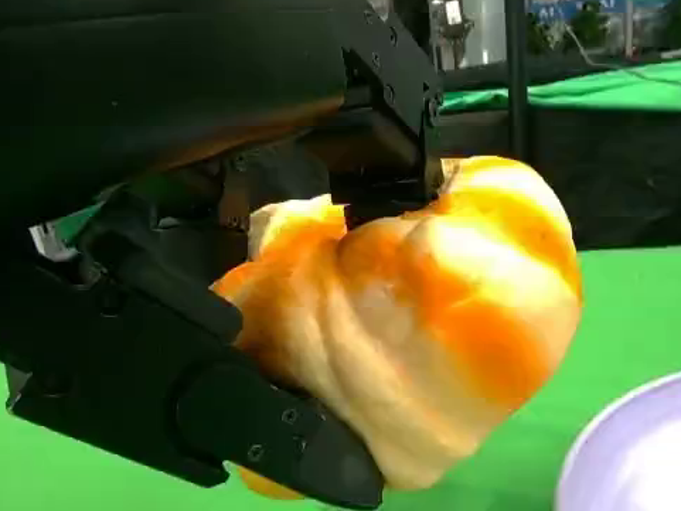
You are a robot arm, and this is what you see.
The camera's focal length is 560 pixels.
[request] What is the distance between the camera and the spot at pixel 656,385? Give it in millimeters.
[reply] 209 mm.
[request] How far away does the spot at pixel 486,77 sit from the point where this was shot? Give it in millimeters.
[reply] 1058 mm.
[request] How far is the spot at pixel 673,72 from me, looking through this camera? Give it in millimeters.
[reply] 767 mm.
